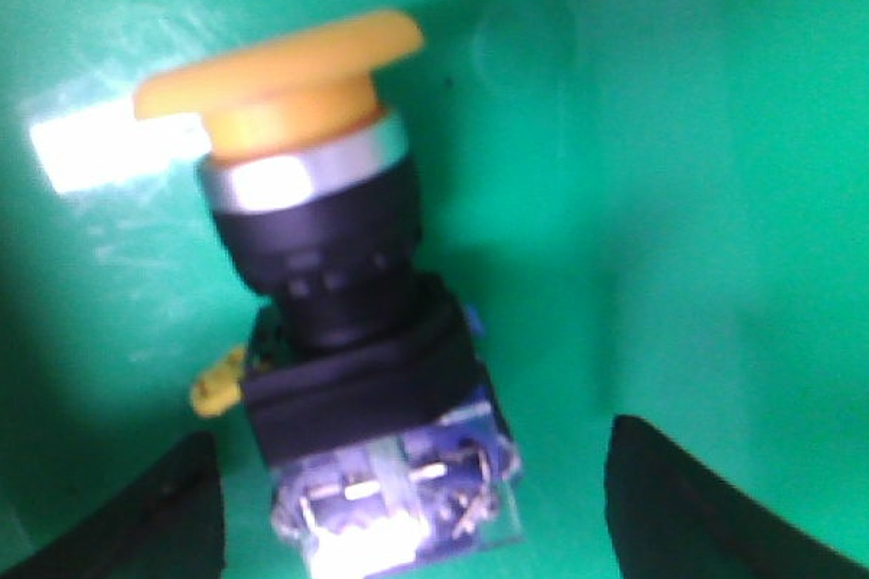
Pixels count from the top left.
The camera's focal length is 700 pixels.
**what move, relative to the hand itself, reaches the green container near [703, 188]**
5.1 centimetres to the right, 4.3 centimetres up, 2.7 centimetres forward

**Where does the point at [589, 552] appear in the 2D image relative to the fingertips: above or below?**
below

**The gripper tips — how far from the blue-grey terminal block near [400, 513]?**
1.1 centimetres

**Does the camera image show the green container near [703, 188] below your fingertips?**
no

